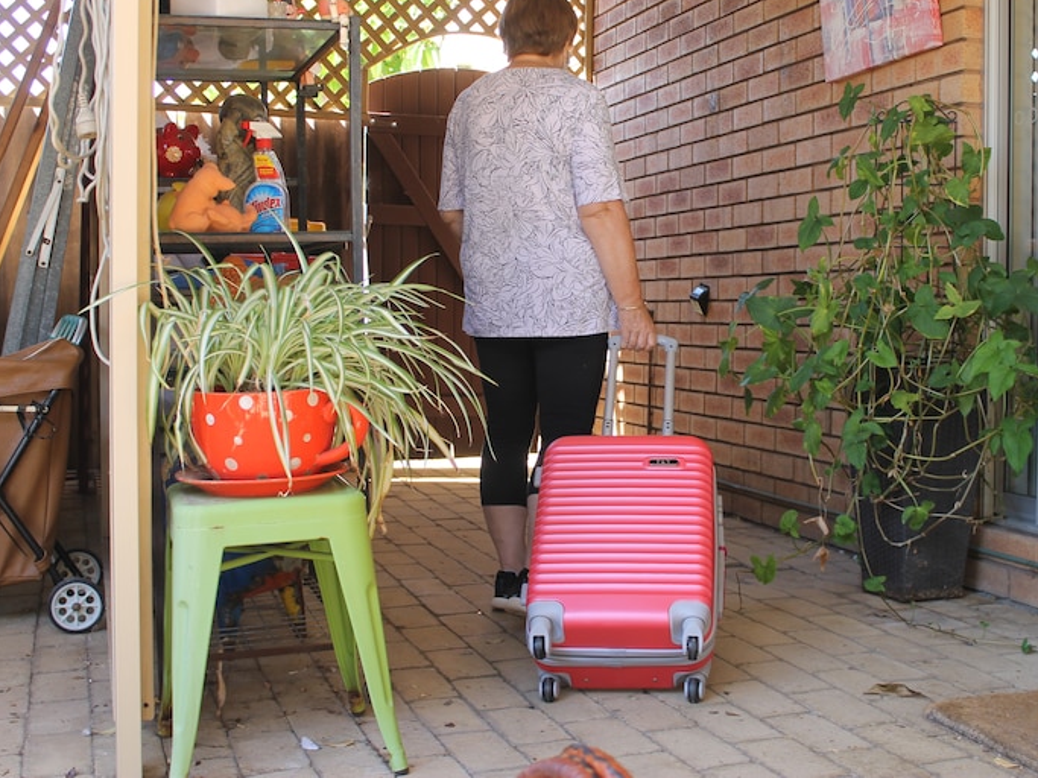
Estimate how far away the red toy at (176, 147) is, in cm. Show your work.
Edges: (172, 122), (172, 180)
True span ≈ 15.0 cm
Span in the image = 180 - 122 = 58 px
Focal length ≈ 1270 px
Depth = focal length * true span / span in the image = 1270 * 15.0 / 58 = 328.4 cm
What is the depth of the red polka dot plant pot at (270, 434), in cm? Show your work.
Edges: (191, 433), (369, 426)
True span ≈ 31.1 cm
Span in the image = sqrt((369 - 191)^2 + (433 - 426)^2) = 178 px
Depth = focal length * true span / span in the image = 1270 * 31.1 / 178 = 221.9 cm
